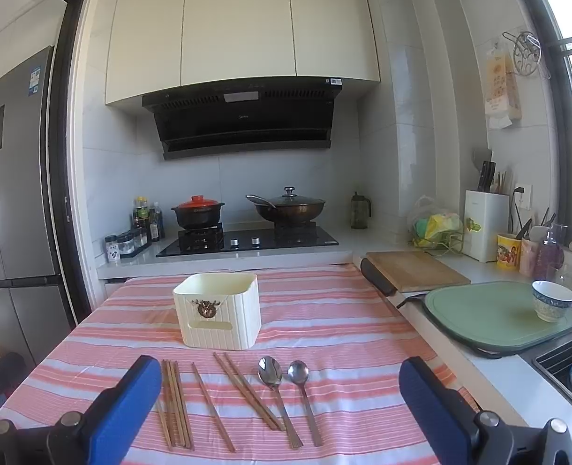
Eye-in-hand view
[INFO] the point at column 141, row 277 distance from viewpoint: 100.6 centimeters
[INFO] depth at the point at column 424, row 249: 101.3 centimeters
[INFO] the striped tablecloth seen at column 331, row 332 range from camera: 59.9 centimeters
[INFO] the striped tablecloth seen at column 331, row 332 to the point at column 141, row 277 dist: 77.9 centimeters
[INFO] the point at column 232, row 103 z-depth: 128.3 centimeters
[INFO] the point at column 85, row 157 camera depth: 93.3 centimeters
[INFO] Distance (the point at column 517, row 262, the point at column 232, row 103): 136.2 centimeters
